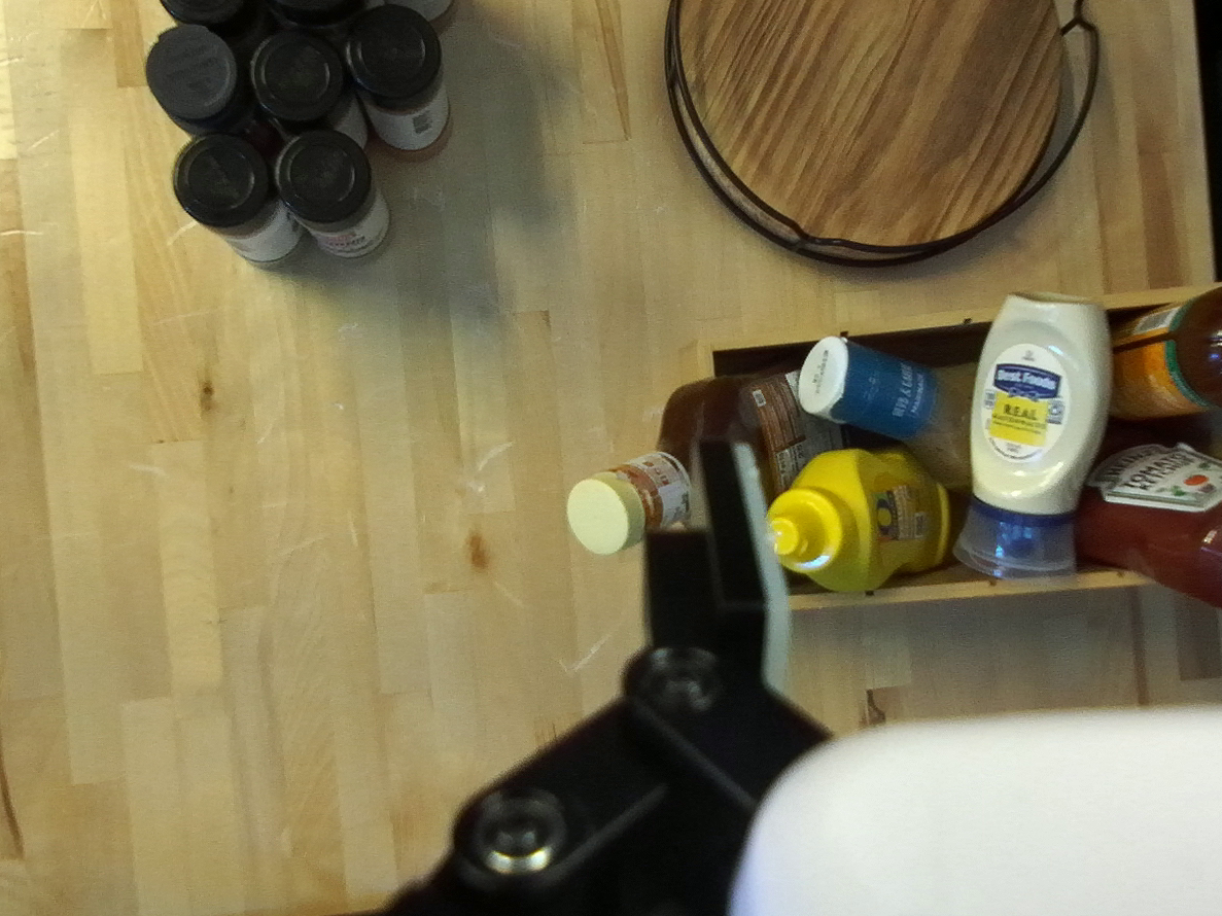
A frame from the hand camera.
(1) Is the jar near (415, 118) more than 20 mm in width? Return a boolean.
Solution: true
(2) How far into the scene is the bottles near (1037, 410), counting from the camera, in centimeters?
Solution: It's roughly 51.4 cm from the lens.
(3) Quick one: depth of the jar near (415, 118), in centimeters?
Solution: Looks like 54.4 cm.
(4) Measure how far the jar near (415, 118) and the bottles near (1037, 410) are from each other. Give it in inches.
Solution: Somewhere around 13.3 in.
